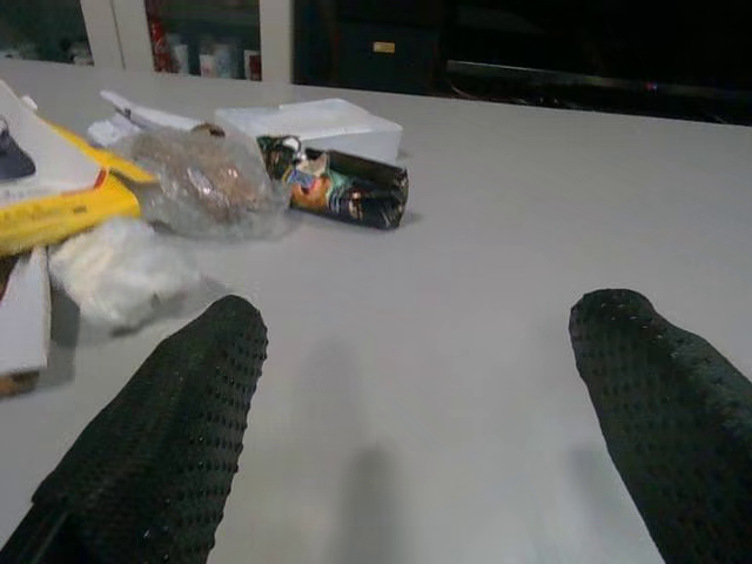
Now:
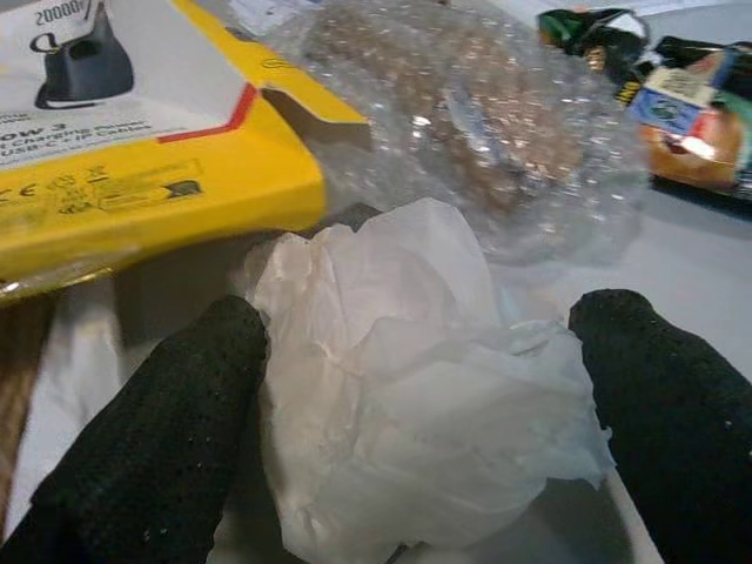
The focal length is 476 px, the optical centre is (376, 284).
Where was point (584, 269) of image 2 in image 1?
[258, 241]
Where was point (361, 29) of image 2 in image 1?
[153, 144]
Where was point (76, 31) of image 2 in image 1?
out of view
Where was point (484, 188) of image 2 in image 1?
[207, 208]
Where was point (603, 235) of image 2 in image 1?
[269, 228]
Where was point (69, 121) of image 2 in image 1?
[9, 189]
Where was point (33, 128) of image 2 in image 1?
out of view
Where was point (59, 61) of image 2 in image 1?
out of view
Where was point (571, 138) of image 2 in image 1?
[245, 187]
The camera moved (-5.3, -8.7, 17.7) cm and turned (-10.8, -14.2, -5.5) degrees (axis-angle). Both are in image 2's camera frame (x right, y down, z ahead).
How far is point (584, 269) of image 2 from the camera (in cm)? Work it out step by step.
In image 1: (258, 241)
Lens distortion: small
With the camera's turn undone = (258, 241) rotated by (10.8, 14.2, 5.5) degrees = (385, 144)
Shift in x = 385 - 584 = -199 px
Pixels from centre = 385 - 376 = 9 px
Depth = (focal length * move right - pixels from centre * move ahead) / shift = (476 * (-5.3) - 9 * 17.7) / (-199) = (-2522.8 - 159.3) / (-199) = -2682.1 / (-199) = 13.5 cm
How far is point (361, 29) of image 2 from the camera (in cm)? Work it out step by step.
In image 1: (153, 144)
Lens distortion: small
With the camera's turn undone = (153, 144) rotated by (10.8, 14.2, 5.5) degrees = (291, 39)
Shift in x = 291 - 361 = -70 px
Pixels from centre = 291 - 376 = -85 px
Depth = (focal length * move right - pixels from centre * move ahead) / shift = (476 * (-5.3) - (-85) * 17.7) / (-70) = (-2522.8 - (-1504.5)) / (-70) = -1018.3 / (-70) = 14.5 cm
